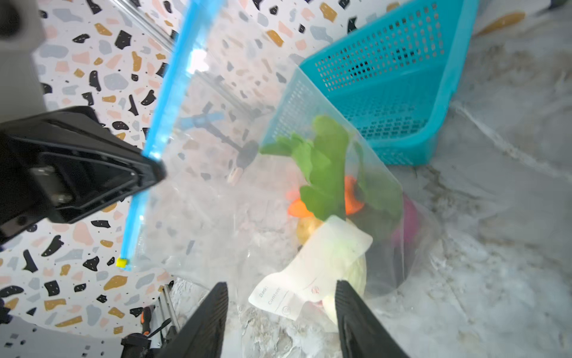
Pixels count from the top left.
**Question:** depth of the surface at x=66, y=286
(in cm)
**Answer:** Approx. 60.2 cm

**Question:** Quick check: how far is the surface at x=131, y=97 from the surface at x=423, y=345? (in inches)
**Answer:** Approx. 35.6 in

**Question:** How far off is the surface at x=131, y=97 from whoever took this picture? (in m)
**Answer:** Approx. 0.673 m

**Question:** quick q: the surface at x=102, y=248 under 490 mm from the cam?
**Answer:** No

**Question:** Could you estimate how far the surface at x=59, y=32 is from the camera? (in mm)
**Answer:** Approx. 568 mm

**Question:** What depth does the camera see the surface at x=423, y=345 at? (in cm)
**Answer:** Approx. 21.1 cm

